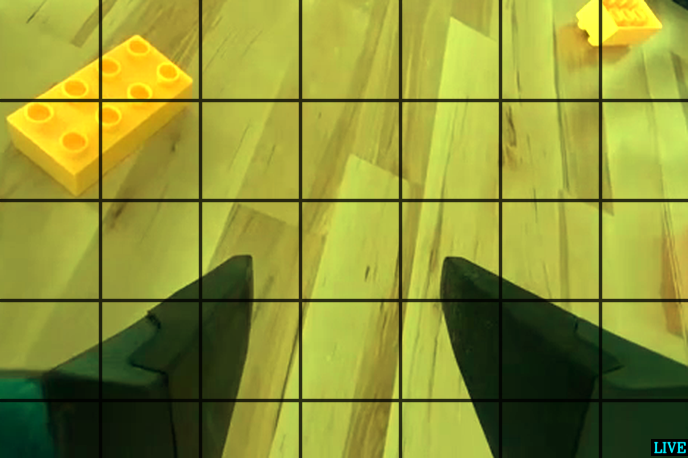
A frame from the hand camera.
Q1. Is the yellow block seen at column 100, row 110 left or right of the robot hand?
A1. Left

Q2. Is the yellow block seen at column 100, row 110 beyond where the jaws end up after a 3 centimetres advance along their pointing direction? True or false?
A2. True

